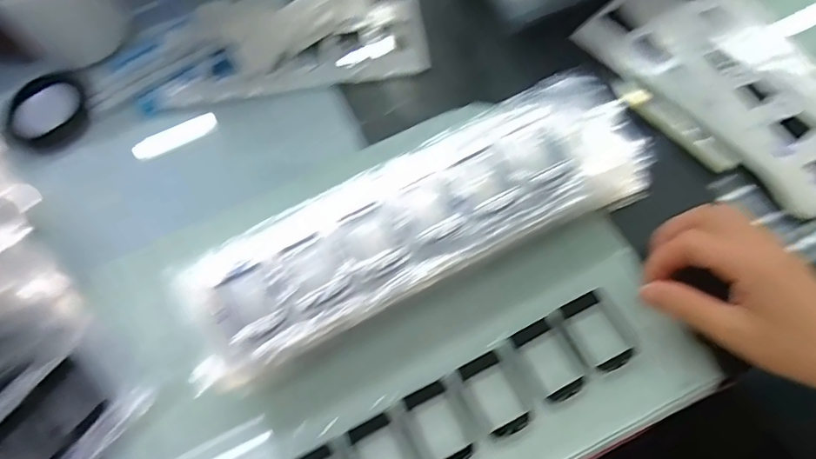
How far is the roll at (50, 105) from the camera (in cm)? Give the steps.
Edges: (4, 115), (88, 115)
Physical span: about 7.5 cm
Span in the image = 88 - 4 = 84 px
Focal length: about 510 px
Depth = focal length * physical span / span in the image = 510 * 7.5 / 84 = 45.5 cm
